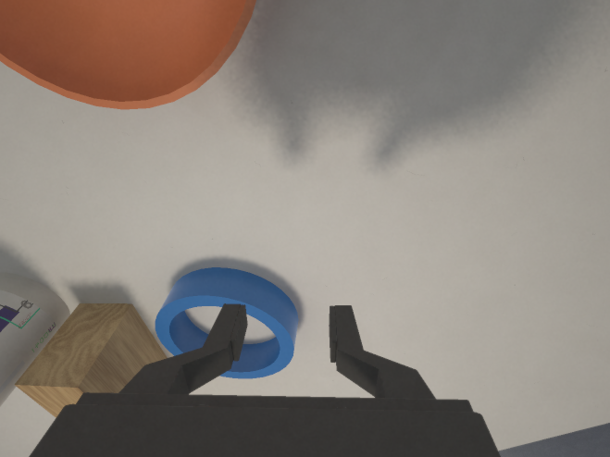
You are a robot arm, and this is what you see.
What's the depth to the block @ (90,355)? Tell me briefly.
22.0 cm, roughly.
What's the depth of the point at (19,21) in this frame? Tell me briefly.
Somewhere near 12.8 cm.
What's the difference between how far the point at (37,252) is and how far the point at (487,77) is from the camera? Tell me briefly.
9.3 cm.
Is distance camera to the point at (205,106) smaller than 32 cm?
Yes.
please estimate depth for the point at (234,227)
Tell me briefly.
Looks like 19.7 cm.
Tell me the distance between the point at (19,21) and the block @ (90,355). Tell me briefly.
The distance is about 18.7 cm.
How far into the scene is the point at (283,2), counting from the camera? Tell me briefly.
Approximately 12.8 cm.
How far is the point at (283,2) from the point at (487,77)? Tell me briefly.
Close to 8.5 cm.
